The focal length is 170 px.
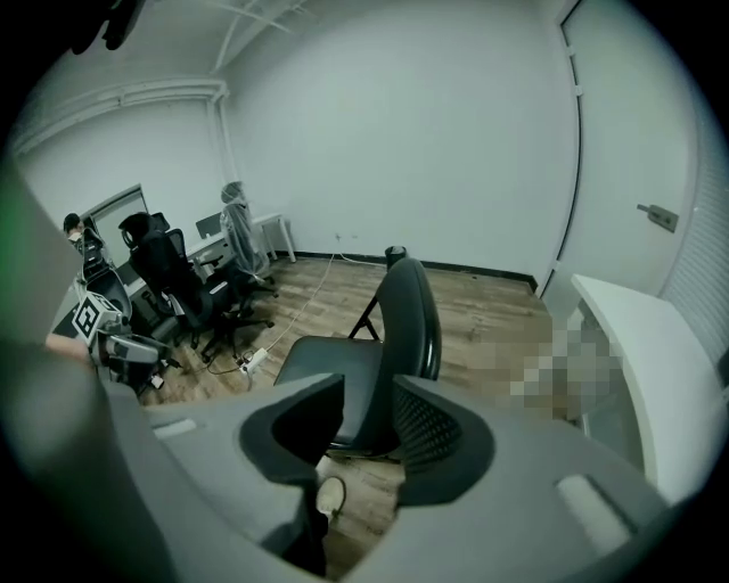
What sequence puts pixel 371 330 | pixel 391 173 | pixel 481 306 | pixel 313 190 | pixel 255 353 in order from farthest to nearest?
pixel 313 190 > pixel 391 173 > pixel 481 306 > pixel 255 353 > pixel 371 330

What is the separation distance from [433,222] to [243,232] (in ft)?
5.708

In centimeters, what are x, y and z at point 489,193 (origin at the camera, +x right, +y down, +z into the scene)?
(103.0, -81.0, 111.7)

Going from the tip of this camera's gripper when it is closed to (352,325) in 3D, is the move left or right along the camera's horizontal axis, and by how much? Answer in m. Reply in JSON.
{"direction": "left", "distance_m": 0.082}

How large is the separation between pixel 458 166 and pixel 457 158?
66mm

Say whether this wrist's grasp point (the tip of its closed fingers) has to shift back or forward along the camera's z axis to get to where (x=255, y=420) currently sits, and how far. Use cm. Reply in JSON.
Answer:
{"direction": "back", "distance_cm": 5.6}

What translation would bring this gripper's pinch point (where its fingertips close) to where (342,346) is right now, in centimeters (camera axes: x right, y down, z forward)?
(-8.0, 16.7, 54.9)

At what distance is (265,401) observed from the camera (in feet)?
0.214

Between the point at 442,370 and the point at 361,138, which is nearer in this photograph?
the point at 442,370

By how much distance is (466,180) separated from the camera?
3.780ft

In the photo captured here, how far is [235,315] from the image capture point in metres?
1.312

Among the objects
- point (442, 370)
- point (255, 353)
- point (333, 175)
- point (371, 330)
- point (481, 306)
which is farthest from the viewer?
point (333, 175)

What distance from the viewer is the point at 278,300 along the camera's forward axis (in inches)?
66.01

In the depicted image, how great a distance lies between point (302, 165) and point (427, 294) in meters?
2.177

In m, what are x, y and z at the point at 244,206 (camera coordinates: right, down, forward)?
(-1.090, -0.768, 1.282)

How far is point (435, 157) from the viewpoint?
3.795 feet

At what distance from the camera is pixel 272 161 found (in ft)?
5.755

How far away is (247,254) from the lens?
4.533ft

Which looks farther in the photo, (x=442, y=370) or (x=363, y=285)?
(x=363, y=285)

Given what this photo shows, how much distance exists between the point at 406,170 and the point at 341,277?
1.246 meters

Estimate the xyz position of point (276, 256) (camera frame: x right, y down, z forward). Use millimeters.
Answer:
(-1472, -573, 2659)

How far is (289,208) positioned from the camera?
82.63 inches

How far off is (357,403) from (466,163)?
1.723 meters

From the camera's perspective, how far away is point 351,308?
4.730ft

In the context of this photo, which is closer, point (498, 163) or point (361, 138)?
point (498, 163)

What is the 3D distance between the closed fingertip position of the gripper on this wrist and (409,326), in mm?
159

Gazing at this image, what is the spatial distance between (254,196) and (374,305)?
284.7 centimetres
